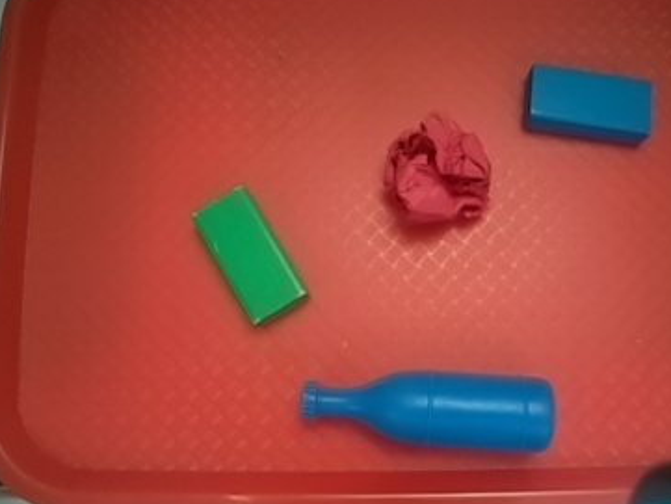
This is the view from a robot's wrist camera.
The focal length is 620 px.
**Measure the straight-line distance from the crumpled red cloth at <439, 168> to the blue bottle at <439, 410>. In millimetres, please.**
~102 mm

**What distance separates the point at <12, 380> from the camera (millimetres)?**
~291 mm

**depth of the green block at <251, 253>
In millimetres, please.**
~285 mm

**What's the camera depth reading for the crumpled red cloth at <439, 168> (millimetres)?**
~262 mm

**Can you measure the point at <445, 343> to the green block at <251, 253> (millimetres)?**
~98 mm

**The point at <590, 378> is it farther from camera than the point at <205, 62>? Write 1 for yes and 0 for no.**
0

